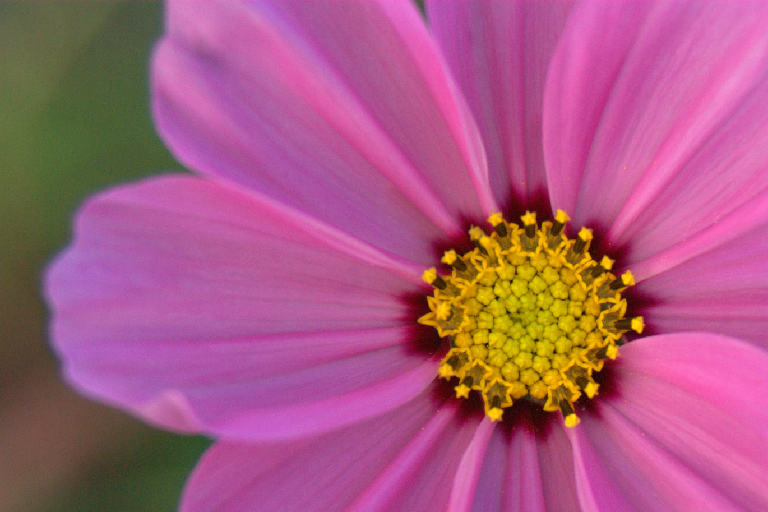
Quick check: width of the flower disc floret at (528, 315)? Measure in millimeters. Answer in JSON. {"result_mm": 16}
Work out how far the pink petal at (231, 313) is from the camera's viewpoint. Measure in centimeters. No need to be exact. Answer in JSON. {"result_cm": 8}
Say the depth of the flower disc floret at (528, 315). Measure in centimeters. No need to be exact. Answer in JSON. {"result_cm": 8}
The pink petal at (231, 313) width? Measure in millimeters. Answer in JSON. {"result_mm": 16}
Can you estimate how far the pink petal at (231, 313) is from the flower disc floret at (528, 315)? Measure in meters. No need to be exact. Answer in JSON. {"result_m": 0.02}
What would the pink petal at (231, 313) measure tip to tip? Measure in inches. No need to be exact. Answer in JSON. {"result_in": 1}
